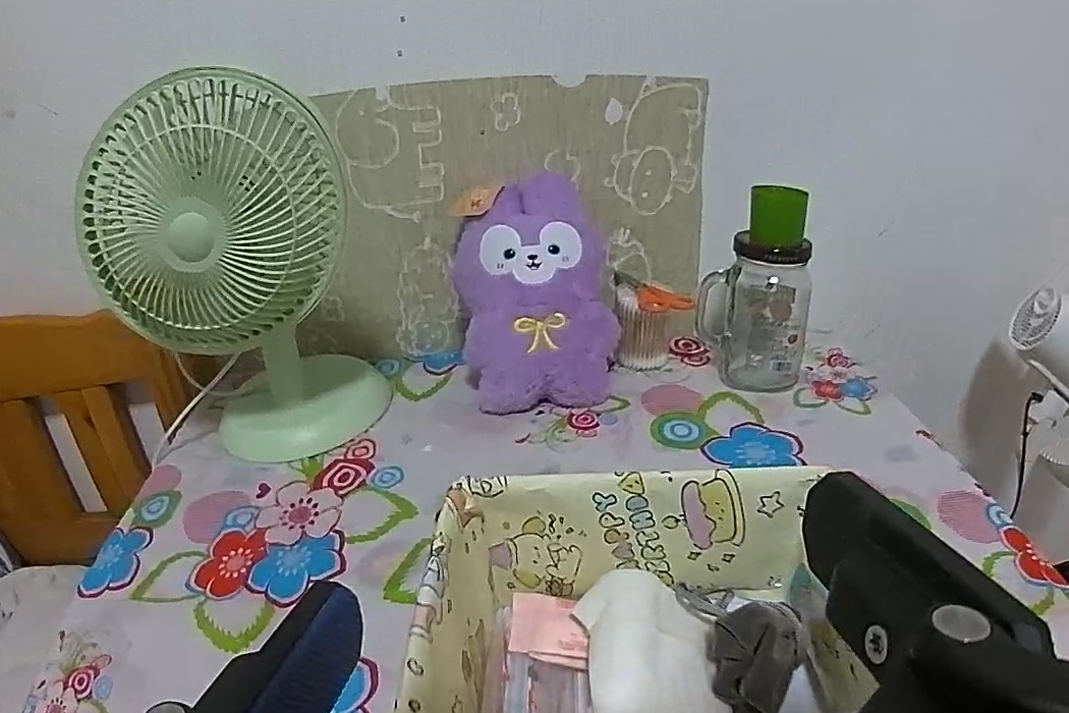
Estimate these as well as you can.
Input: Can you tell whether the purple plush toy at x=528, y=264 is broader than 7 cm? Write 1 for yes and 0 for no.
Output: 1
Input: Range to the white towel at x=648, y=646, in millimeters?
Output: 267 mm
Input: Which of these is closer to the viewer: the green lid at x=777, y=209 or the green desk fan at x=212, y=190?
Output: the green desk fan
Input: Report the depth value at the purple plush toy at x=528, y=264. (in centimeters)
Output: 52.0 cm
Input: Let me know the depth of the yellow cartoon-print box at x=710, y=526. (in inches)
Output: 12.2 in
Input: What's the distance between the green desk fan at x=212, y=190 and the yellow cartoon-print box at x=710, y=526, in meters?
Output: 0.362 m
